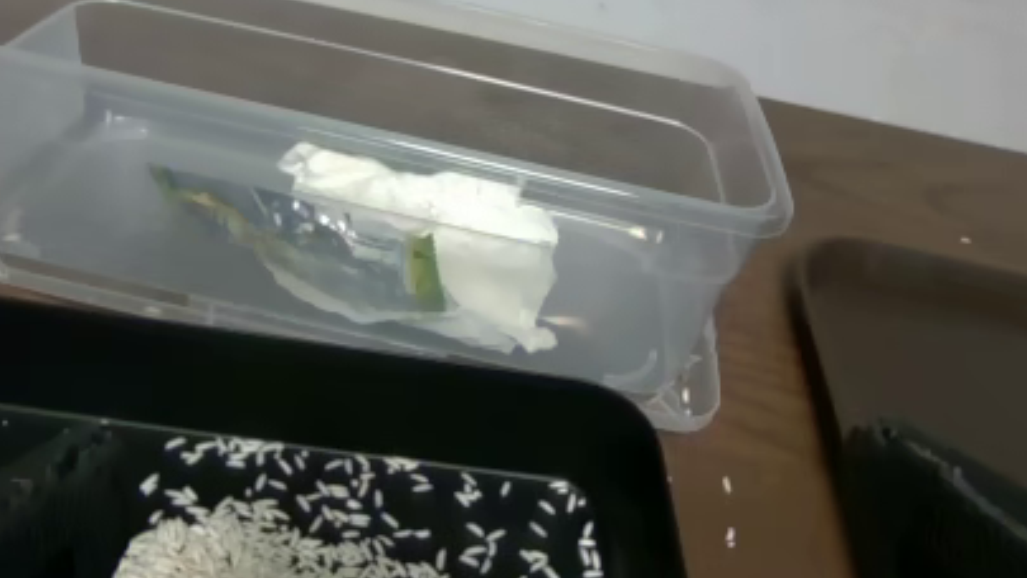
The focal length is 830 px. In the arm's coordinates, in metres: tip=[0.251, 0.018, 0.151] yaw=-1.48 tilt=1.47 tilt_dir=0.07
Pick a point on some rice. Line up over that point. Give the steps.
Rice: pixel (300, 553)
Spot straight below the gripper: below the picture
Error right in the picture ≈ -0.024 m
Error up in the picture ≈ 0.089 m
Picture right, in the arm's axes = (cos(yaw), sin(yaw)) = (cos(-1.48), sin(-1.48)) = (0.091, -0.996)
Picture up, in the arm's axes = (-sin(yaw), cos(yaw)) = (0.996, 0.091)
Move = error right * picture right + error up * picture up = -0.024 * (0.091, -0.996) + 0.089 * (0.996, 0.091) = (0.086, 0.032) m
New position = tip + move = (0.251, 0.018) + (0.086, 0.032) = (0.337, 0.050) m
Length of the move = sqrt(0.086^2 + 0.032^2) = 0.092 m
Lined up already (within 0.02 m)? 0.092 >= 0.02, so no
